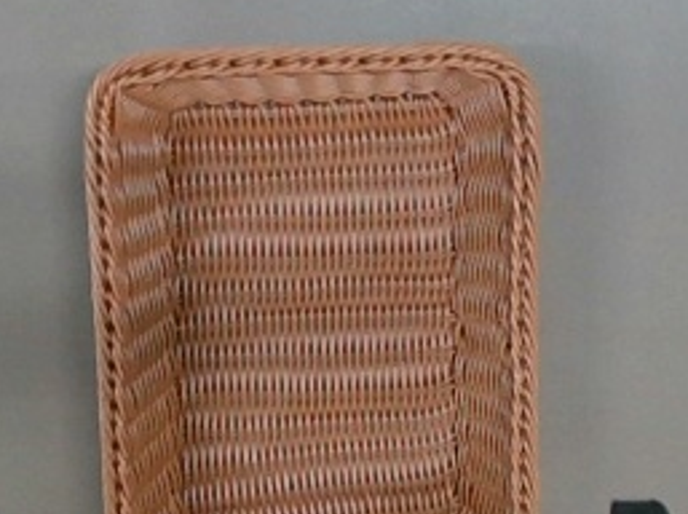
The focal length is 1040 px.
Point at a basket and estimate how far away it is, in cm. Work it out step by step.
Location: (311, 215)
Endpoints: (99, 351), (535, 335)
Span in the image = sqrt((535 - 99)^2 + (351 - 335)^2) = 436 px
Actual span: about 24.0 cm
Depth = focal length * actual span / span in the image = 1040 * 24.0 / 436 = 57.2 cm
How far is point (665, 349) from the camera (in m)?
0.641
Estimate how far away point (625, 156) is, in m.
0.623
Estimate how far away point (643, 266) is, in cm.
63.3
